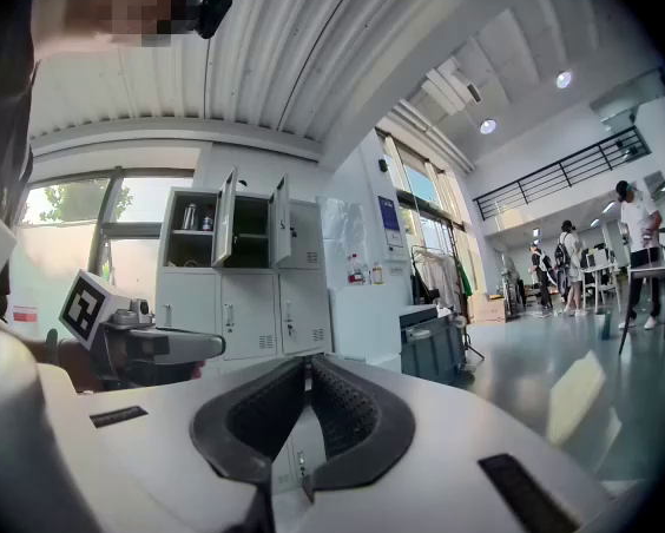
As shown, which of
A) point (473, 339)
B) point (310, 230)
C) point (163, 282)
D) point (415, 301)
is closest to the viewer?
point (163, 282)

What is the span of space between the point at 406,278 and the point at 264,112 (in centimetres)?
235.4

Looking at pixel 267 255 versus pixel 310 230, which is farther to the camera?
pixel 310 230

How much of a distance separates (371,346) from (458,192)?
5.532 meters

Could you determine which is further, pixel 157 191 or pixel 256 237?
pixel 157 191

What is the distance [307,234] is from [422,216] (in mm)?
3103

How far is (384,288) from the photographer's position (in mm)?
1214

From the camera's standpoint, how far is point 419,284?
2.095 metres

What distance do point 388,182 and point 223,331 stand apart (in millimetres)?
2657

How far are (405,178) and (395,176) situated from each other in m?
0.262

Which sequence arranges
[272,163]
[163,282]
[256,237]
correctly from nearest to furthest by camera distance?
1. [163,282]
2. [256,237]
3. [272,163]

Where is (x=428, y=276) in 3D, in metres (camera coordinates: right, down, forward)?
(1.479, 0.151, 2.605)

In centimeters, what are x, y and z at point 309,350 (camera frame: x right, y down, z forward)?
(-12.0, 46.3, 91.5)

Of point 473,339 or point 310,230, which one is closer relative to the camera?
point 310,230

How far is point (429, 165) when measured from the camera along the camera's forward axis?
4.291 m

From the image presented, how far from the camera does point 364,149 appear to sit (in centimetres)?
235.3

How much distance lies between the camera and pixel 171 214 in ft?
2.247

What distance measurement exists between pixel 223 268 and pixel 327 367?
86.7 cm

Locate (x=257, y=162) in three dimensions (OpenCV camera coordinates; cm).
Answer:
(-68.4, -98.7, 144.2)

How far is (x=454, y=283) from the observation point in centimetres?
233.9

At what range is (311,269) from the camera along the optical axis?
1029mm

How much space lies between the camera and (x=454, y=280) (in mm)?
2352

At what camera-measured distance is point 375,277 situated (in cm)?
126.3
